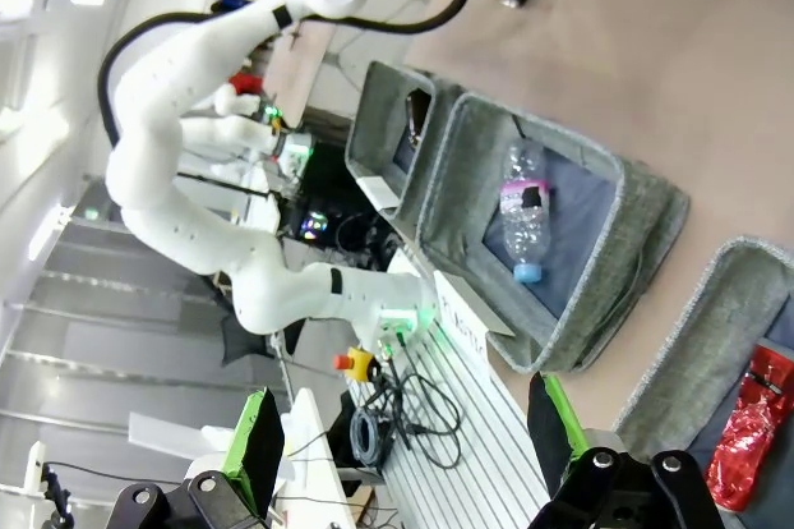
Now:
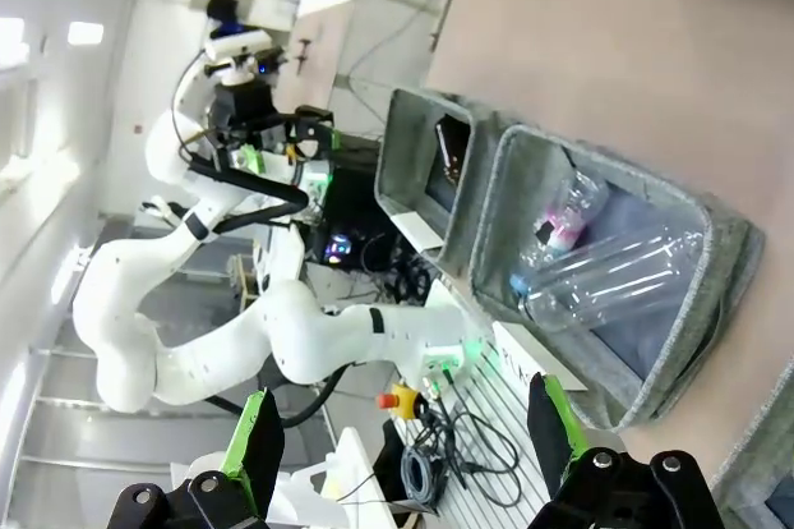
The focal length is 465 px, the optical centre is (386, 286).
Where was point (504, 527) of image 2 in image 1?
[443, 489]
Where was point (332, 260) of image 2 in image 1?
[307, 235]
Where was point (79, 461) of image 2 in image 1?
[44, 417]
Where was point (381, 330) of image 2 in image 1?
[339, 290]
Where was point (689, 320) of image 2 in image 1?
[604, 263]
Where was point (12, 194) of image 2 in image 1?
[1, 146]
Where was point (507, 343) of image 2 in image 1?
[446, 290]
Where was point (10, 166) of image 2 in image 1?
[2, 118]
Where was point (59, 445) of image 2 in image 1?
[25, 399]
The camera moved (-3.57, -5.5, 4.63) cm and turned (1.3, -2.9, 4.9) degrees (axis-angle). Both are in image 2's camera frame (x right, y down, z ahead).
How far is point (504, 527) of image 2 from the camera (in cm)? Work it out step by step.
In image 1: (443, 489)
Lens distortion: too large to triangulate
Estimated depth ≈ 77.0 cm
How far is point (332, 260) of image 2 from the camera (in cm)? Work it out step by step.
In image 1: (307, 235)
Lens distortion: small
Corrected for the turn = (307, 235) rotated by (-1.3, 2.9, -4.9) degrees = (328, 252)
Shift in y = 252 − 260 = -8 px, too small to triangulate
Estimated depth ≈ 275.1 cm
